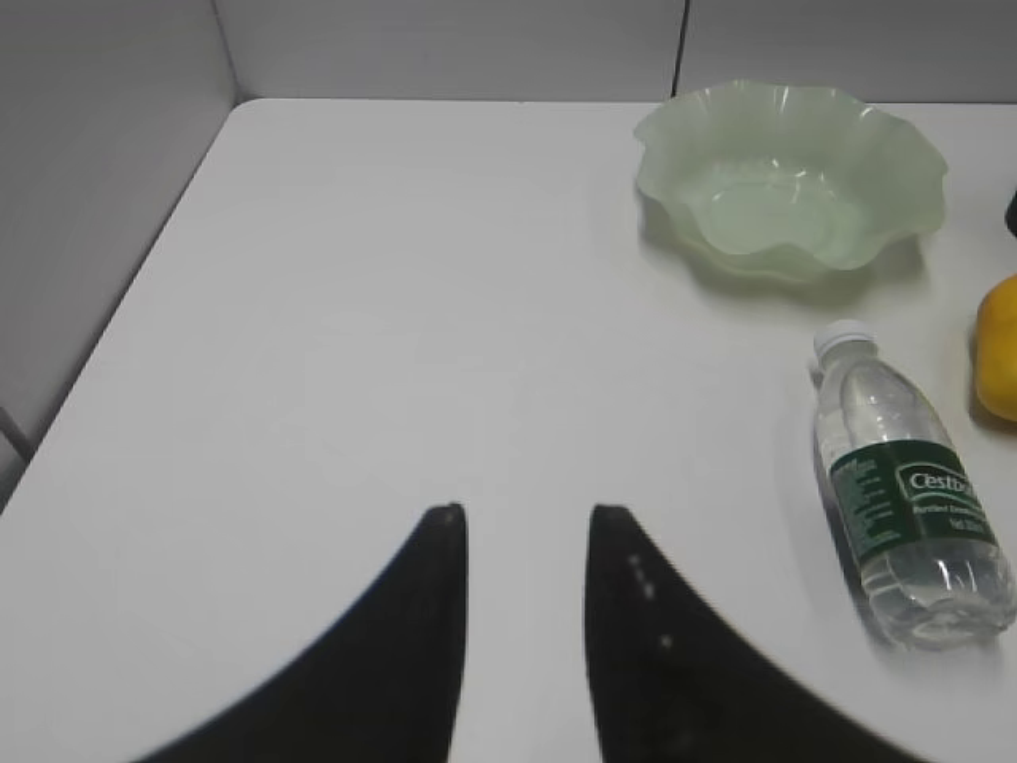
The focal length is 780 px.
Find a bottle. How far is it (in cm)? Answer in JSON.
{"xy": [933, 568], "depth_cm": 33.0}
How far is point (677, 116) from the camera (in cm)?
58.4
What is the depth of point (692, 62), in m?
0.67
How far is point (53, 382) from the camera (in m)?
0.46
